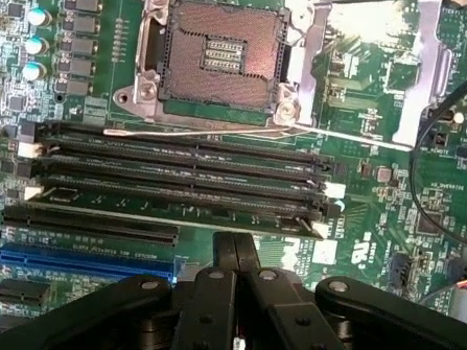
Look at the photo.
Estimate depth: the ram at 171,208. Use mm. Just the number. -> 200
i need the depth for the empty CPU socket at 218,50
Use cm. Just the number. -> 20.5
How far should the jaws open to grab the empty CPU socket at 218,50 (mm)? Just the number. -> 58
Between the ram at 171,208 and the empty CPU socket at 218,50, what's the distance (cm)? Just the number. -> 8.1
